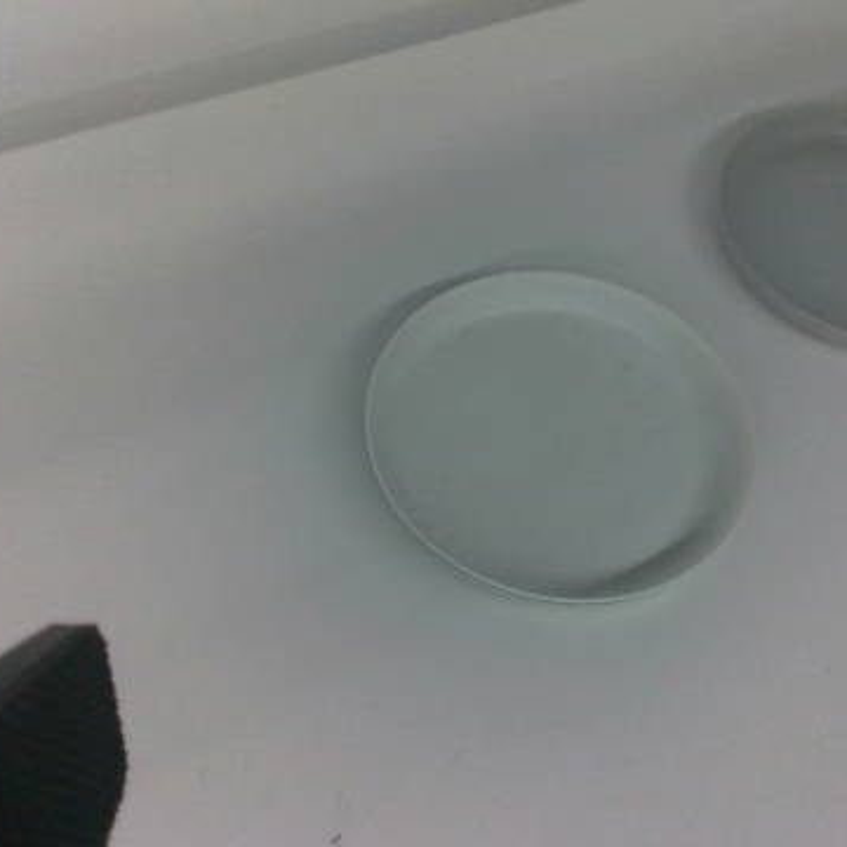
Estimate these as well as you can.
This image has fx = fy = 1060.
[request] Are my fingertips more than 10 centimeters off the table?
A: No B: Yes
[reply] B: Yes
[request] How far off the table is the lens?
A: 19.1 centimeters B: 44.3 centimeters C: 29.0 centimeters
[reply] B: 44.3 centimeters
